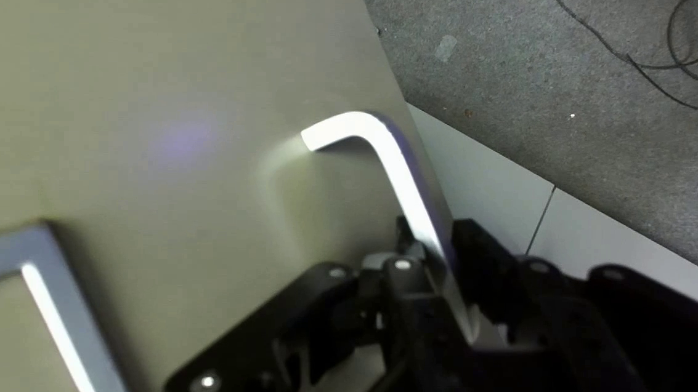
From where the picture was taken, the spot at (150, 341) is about 13.5 cm away.
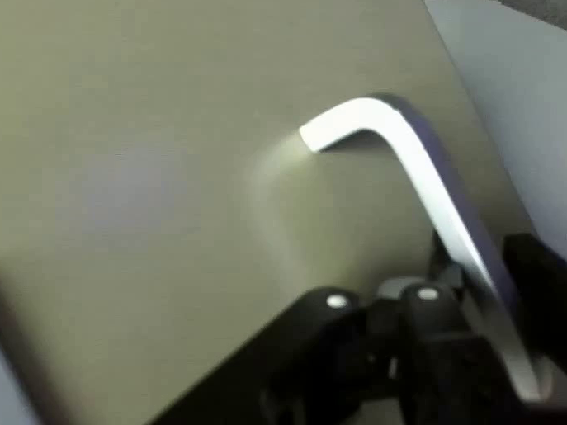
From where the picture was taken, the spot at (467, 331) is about 10.5 cm away.
